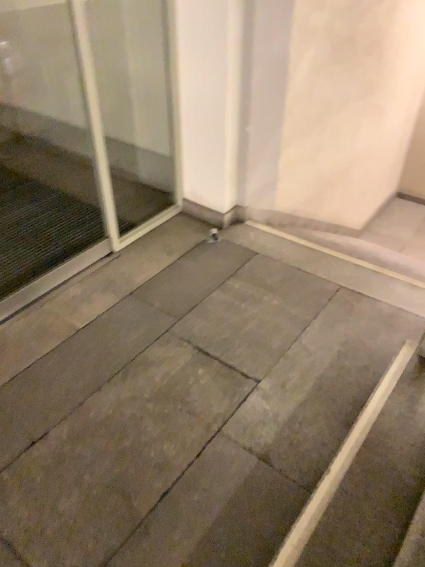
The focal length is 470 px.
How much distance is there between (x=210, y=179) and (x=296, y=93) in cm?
113

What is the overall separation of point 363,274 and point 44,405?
1851mm

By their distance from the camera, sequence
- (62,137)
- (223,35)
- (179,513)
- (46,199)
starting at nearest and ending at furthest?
1. (179,513)
2. (223,35)
3. (46,199)
4. (62,137)

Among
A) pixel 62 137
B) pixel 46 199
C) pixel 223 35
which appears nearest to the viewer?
pixel 223 35

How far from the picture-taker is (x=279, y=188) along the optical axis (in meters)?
3.78

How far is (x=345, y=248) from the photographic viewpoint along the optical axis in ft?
11.3

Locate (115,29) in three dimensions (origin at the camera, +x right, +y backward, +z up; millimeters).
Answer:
(-660, -3191, 1700)

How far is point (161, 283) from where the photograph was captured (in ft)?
8.81

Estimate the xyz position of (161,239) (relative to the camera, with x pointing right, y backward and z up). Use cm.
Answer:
(-33, -305, 25)

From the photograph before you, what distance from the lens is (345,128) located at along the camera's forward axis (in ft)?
14.6

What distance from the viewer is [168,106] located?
3.09 meters

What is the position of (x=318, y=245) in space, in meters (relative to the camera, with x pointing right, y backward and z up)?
(0.74, -3.23, 0.22)

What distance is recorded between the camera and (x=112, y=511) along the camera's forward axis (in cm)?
165

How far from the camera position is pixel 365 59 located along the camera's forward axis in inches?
161

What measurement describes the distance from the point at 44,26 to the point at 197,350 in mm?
2913

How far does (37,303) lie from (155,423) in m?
1.04

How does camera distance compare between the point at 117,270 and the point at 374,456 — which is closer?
the point at 374,456

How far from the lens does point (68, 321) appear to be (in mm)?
2438

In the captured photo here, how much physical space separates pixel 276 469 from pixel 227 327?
798mm

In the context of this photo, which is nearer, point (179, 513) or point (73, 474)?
point (179, 513)

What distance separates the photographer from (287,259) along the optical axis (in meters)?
2.87

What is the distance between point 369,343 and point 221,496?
107cm

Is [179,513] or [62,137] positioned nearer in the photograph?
[179,513]
